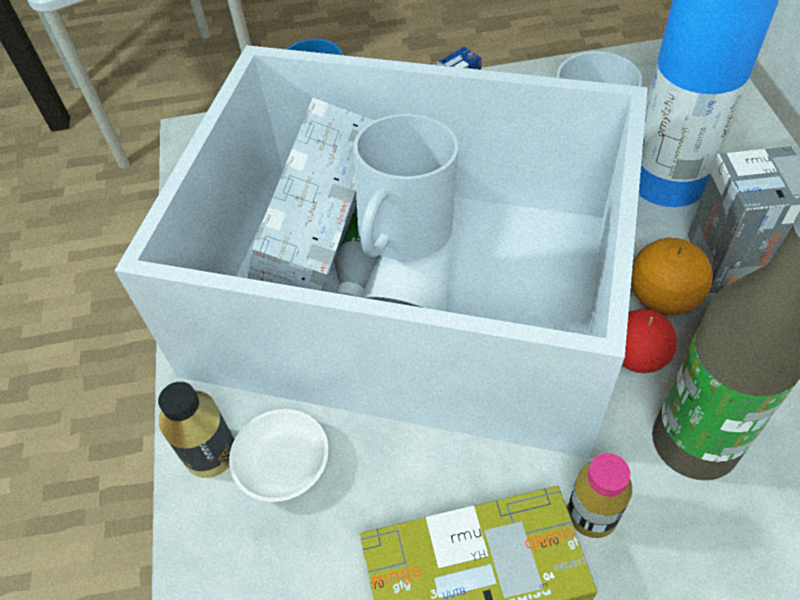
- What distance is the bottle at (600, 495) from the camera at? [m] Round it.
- Approximately 0.57 m
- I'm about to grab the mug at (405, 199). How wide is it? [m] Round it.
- Approximately 0.08 m
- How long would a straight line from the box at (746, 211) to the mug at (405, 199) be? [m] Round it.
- Approximately 0.31 m
